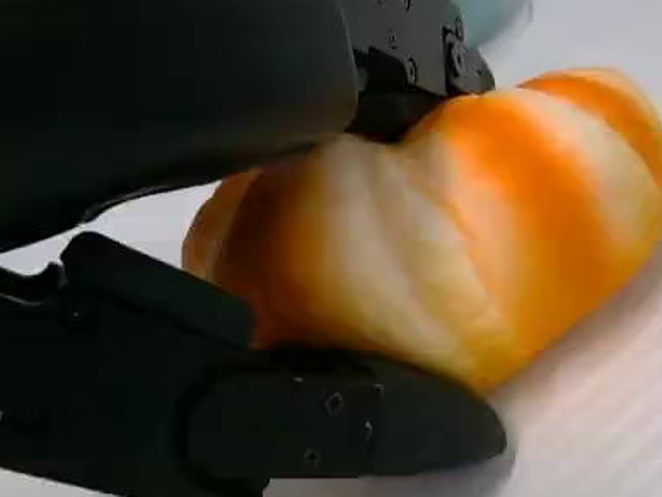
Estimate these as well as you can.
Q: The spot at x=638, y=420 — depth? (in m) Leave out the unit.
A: 0.103
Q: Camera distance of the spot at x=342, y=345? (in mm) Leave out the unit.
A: 105
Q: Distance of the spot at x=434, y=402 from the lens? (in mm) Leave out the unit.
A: 101
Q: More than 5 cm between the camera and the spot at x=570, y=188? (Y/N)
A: Y
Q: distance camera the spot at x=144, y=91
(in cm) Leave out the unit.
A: 6.6
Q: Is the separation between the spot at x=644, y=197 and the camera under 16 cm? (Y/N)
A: Y
